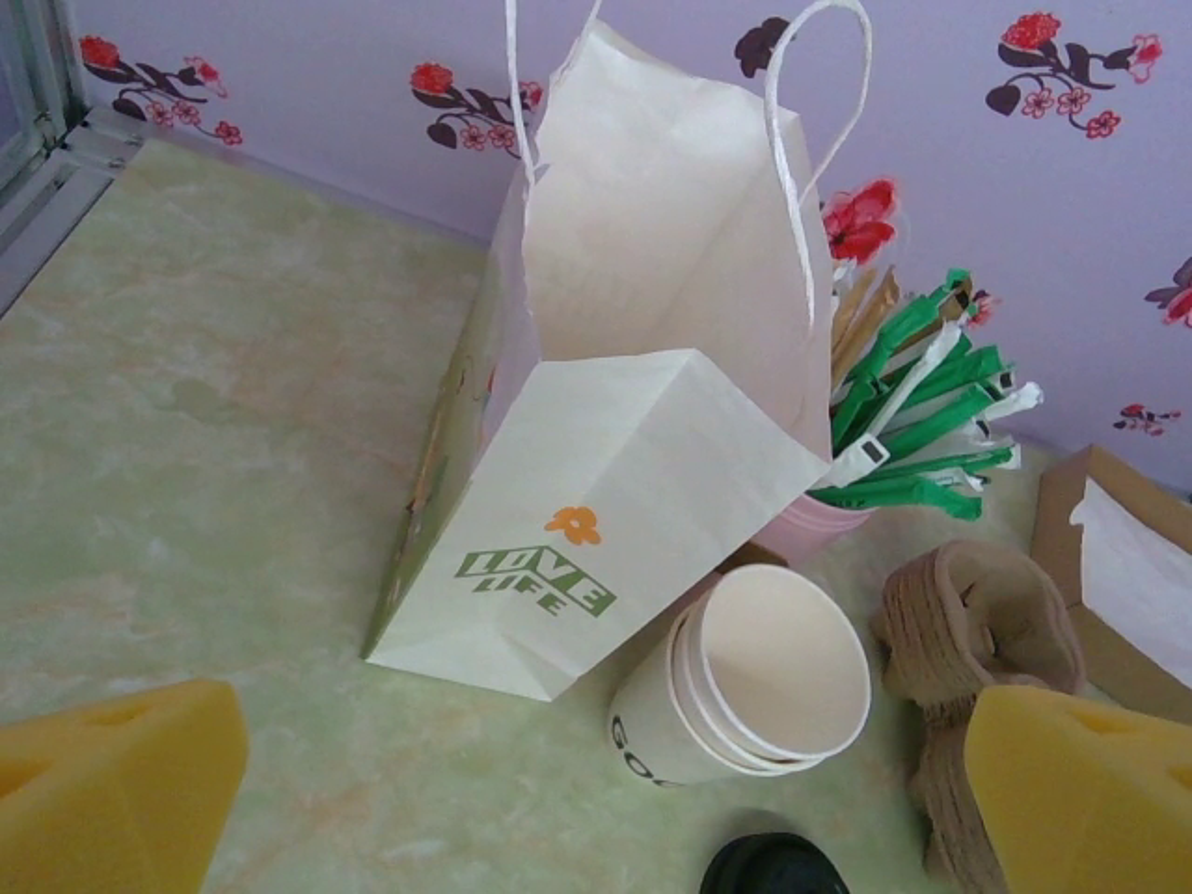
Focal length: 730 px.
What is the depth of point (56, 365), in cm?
41.8
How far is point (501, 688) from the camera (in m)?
0.408
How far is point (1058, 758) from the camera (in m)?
0.077
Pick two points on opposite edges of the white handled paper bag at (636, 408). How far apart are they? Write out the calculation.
Real span ≈ 31.4 cm
Edges: (559, 692), (725, 85)
Span in the image = √((725 - 559)² + (692 - 85)²) = 629 px
